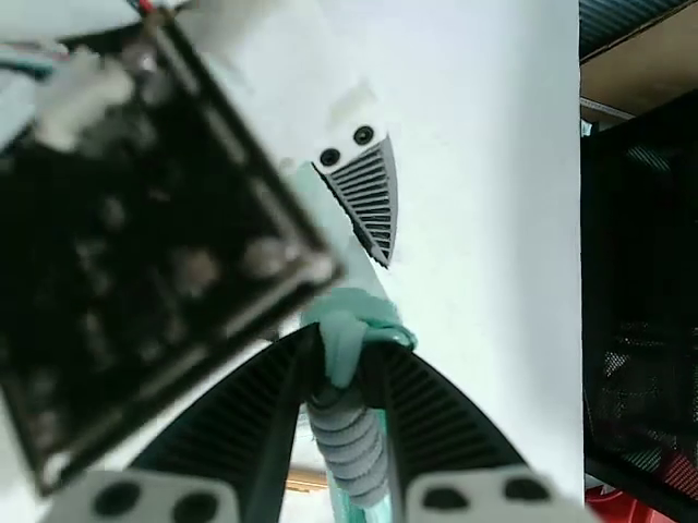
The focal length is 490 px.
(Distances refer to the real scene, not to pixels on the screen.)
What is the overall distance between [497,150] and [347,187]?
34.5 cm

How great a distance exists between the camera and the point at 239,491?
3.01 inches

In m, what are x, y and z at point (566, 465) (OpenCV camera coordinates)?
(0.211, 0.208, 0.503)

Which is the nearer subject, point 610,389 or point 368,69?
point 368,69

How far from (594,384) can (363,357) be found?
0.56 meters

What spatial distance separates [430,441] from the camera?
90 millimetres

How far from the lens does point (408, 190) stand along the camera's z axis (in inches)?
15.96

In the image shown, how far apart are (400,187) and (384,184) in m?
0.25

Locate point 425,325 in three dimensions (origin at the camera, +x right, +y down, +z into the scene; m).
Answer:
(0.056, 0.053, 0.411)

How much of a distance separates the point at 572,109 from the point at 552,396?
0.30 m

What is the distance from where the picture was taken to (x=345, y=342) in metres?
0.12

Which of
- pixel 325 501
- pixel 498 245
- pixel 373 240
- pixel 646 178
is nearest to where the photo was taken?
pixel 373 240

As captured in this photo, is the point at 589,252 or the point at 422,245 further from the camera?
the point at 589,252

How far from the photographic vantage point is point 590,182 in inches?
25.18

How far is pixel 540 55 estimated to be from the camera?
496 millimetres

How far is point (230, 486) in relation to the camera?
0.08 metres

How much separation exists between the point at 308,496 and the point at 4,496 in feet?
0.60

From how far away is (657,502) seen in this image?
0.52 m

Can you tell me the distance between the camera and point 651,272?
20.97 inches

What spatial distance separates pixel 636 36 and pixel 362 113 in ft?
3.70

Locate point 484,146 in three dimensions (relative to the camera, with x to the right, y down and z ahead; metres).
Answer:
(0.115, -0.106, 0.454)

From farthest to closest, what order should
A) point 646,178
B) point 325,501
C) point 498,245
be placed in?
point 646,178
point 498,245
point 325,501
